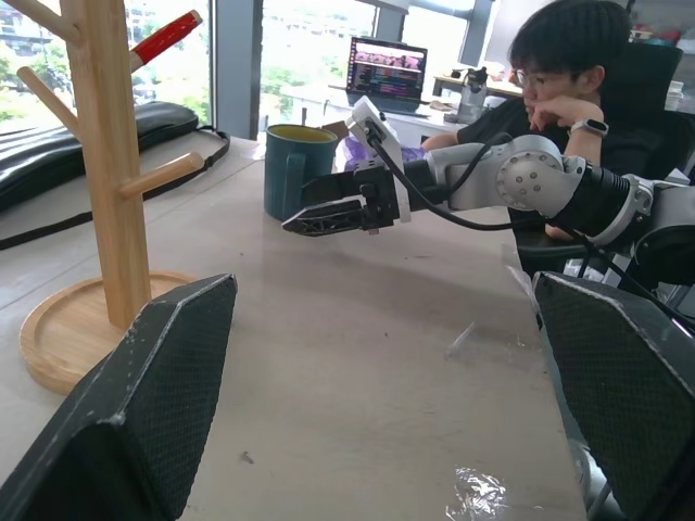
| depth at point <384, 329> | 0.33 m |
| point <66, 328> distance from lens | 0.27 m |
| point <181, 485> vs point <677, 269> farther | Point <677, 269> |
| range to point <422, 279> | 0.41 m |
